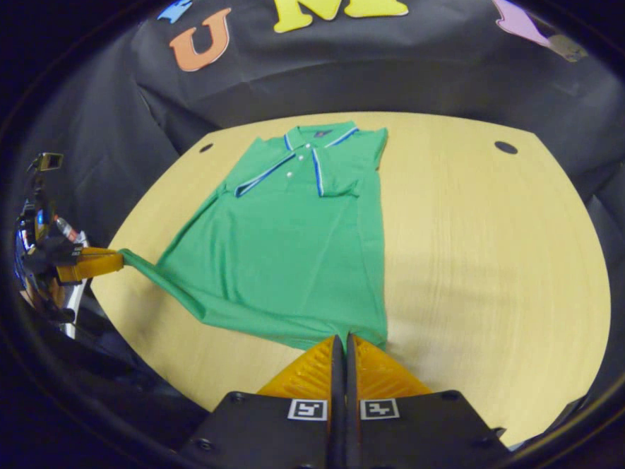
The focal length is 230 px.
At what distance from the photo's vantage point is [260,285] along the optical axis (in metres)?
0.27

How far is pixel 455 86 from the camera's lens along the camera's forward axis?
1.141 feet

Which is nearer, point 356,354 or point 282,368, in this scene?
point 356,354

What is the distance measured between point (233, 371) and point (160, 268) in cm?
25.5

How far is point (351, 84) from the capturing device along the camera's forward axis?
1.527ft

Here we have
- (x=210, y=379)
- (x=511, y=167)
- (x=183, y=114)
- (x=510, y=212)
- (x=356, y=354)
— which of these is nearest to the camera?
(x=356, y=354)

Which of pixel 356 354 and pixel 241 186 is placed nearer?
pixel 356 354

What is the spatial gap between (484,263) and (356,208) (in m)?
0.19

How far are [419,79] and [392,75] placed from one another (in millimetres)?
67

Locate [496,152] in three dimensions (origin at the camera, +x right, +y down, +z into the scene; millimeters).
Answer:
(356, -191, 308)

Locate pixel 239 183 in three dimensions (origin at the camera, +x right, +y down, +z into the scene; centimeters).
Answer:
(-14.3, -11.0, 41.4)

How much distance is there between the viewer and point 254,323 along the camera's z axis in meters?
0.23

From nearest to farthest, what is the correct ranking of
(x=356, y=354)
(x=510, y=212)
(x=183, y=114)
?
1. (x=356, y=354)
2. (x=510, y=212)
3. (x=183, y=114)

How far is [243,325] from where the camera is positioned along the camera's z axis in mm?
229

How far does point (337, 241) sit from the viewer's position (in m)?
0.28

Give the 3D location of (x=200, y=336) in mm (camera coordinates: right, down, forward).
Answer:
(-152, 148, 243)

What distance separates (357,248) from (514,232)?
0.704 ft

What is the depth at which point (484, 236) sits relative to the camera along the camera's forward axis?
21.8 centimetres

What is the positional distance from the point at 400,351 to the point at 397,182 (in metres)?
0.26

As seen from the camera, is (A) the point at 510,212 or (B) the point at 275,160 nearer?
(A) the point at 510,212

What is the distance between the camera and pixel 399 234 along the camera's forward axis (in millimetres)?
259

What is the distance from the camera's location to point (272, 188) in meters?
0.39

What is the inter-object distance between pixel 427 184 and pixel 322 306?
0.24 meters
